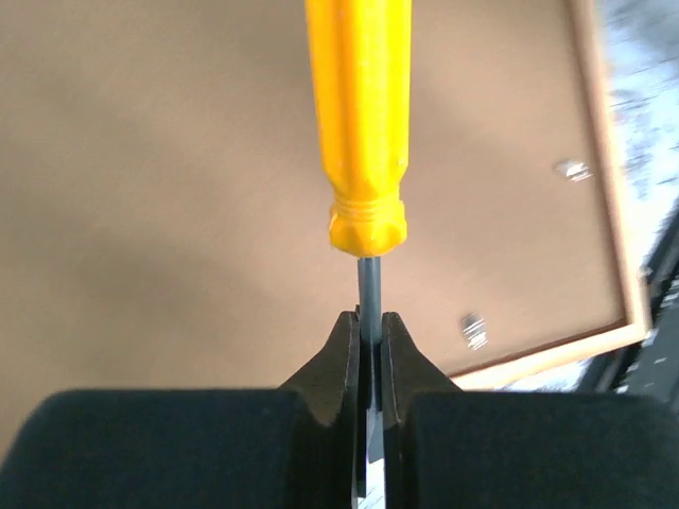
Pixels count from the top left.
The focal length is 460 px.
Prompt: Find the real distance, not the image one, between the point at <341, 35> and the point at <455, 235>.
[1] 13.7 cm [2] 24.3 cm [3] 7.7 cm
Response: [2]

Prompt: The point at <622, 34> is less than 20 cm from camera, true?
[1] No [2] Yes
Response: [1]

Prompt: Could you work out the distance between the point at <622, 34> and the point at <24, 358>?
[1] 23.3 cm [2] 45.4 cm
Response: [2]

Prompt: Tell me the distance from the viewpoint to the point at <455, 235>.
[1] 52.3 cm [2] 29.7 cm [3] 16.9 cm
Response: [2]

